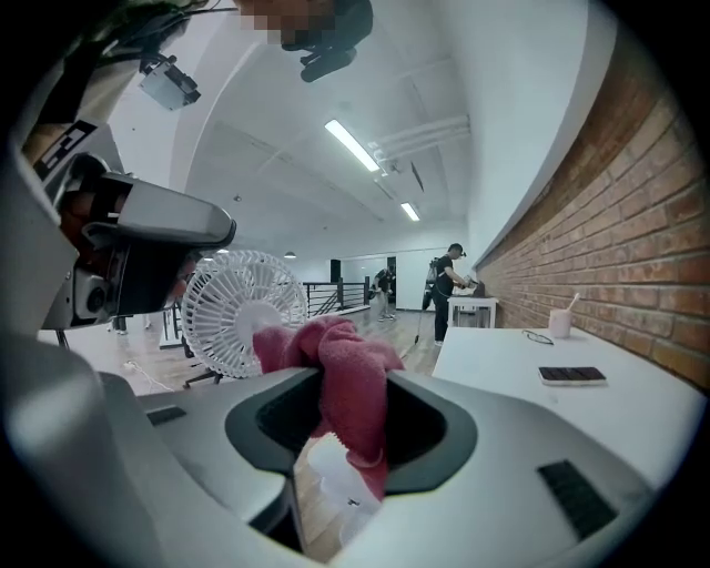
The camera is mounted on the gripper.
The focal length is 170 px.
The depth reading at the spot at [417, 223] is 4.59 metres.
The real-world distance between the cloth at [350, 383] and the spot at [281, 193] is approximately 4.08 metres.
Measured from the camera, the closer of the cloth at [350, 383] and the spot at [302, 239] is the cloth at [350, 383].
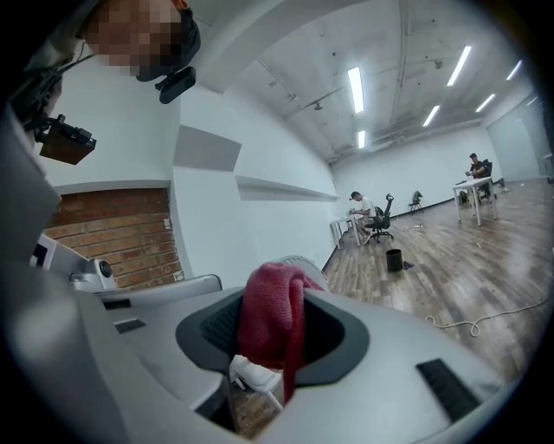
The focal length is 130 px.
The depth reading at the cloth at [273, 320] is 0.07 metres.
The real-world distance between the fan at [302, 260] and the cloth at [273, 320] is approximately 0.11 metres.
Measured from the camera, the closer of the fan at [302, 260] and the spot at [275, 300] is the spot at [275, 300].
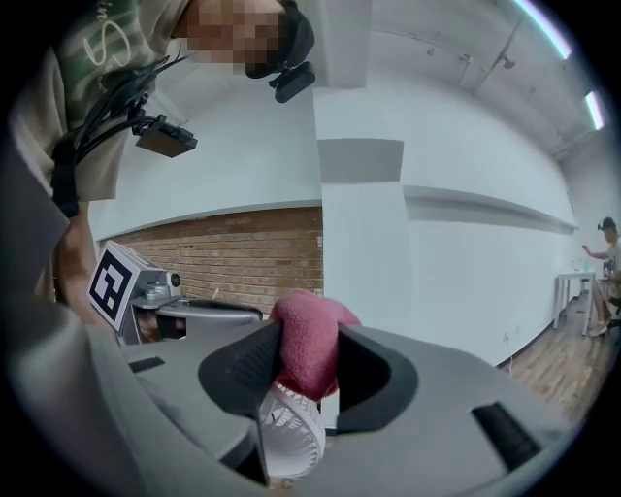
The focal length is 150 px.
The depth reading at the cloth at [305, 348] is 0.08 metres.
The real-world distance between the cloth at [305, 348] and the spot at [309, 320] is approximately 0.02 metres.
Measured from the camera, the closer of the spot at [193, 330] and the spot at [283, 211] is the spot at [193, 330].
